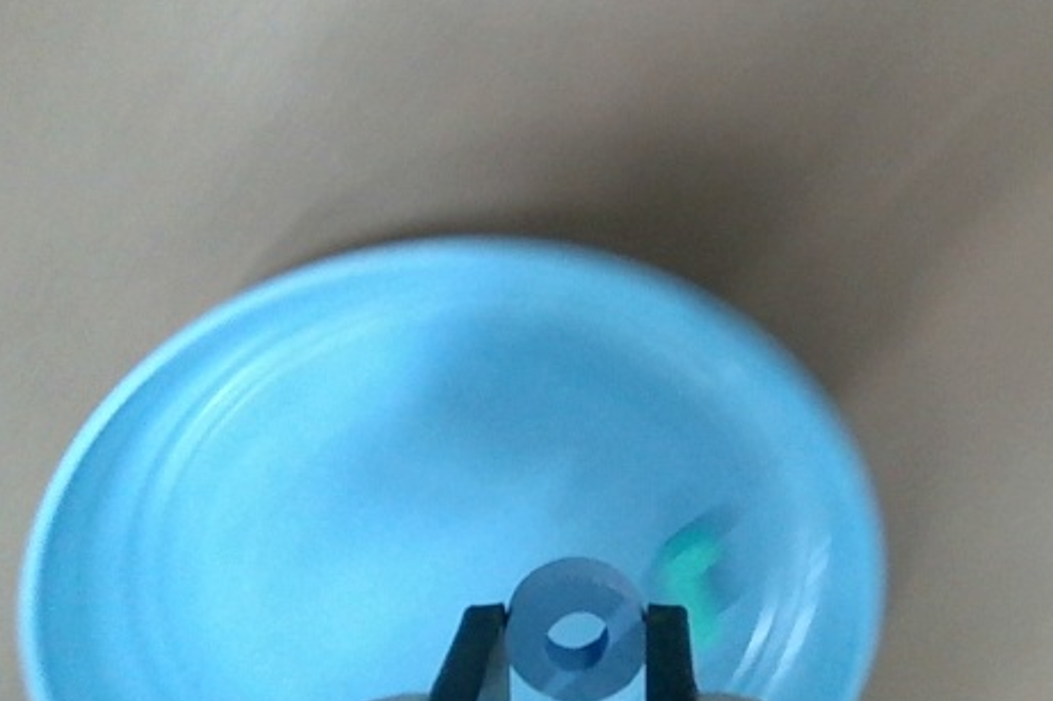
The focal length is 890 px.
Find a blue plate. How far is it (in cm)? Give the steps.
Position in the image: (405, 425)
Opposite edges: (34, 535), (865, 476)
Apparent size = sqrt((865 - 34)**2 + (535 - 476)**2) = 833 px
True size ~ 18.0 cm
Depth = focal length * true size / apparent size = 890 * 18.0 / 833 = 19.2 cm
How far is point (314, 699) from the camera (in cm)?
23.1
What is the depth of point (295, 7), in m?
0.183
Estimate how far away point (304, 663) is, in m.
0.227
